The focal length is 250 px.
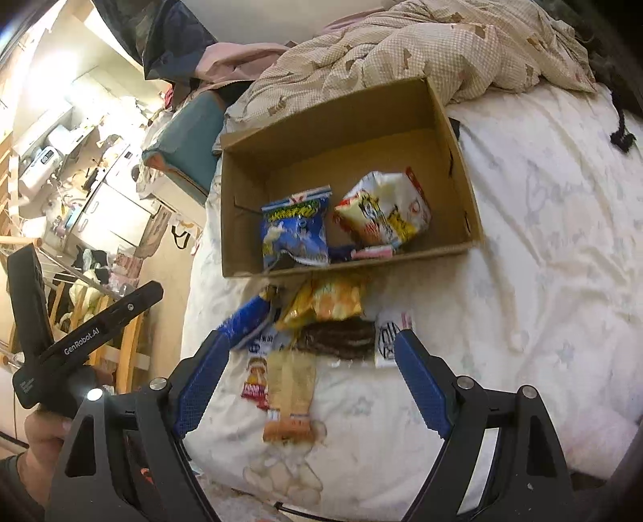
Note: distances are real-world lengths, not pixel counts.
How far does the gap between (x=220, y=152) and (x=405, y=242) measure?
69.5 centimetres

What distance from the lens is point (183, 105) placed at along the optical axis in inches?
30.44

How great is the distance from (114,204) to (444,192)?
2.91m

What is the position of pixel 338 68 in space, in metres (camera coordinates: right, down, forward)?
(0.046, -0.453, 0.455)

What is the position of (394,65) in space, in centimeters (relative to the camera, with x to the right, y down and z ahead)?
(14.5, -37.8, 35.3)

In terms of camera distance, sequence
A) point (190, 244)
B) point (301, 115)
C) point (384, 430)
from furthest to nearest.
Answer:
point (190, 244) > point (301, 115) > point (384, 430)

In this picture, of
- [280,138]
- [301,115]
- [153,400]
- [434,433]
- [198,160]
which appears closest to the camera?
[153,400]

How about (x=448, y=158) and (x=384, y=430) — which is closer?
(x=384, y=430)

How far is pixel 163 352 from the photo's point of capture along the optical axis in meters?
1.18

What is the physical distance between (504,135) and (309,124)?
30.5cm

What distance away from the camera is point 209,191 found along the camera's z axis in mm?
643

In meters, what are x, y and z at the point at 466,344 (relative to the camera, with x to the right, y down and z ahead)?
(0.144, 0.081, 0.204)

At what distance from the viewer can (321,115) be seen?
26.0 cm

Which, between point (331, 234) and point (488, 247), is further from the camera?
point (331, 234)

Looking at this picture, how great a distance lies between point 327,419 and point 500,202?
32.6cm

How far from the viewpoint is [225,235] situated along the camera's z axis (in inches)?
11.73

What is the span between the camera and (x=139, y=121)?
2.11 metres

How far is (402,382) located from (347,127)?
30.7 cm

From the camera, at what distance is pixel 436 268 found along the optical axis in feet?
0.85

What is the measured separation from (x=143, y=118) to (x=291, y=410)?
11.546 feet

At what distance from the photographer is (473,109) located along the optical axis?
1.092ft

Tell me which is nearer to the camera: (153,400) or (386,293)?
(153,400)

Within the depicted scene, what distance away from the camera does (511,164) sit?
9.79 inches
